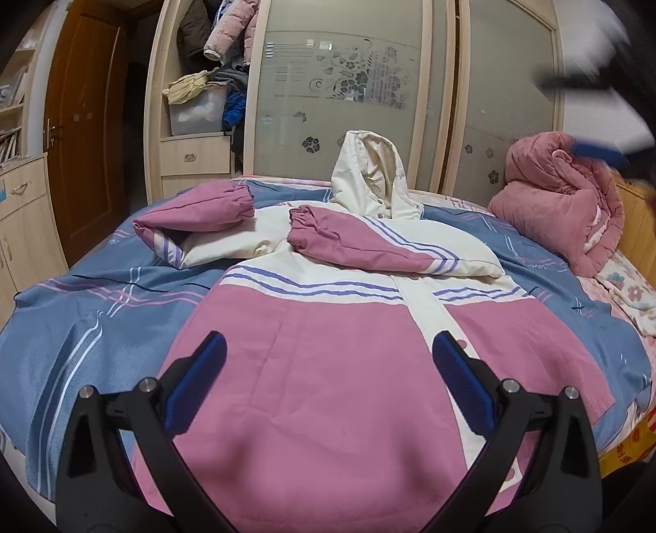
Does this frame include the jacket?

Yes.

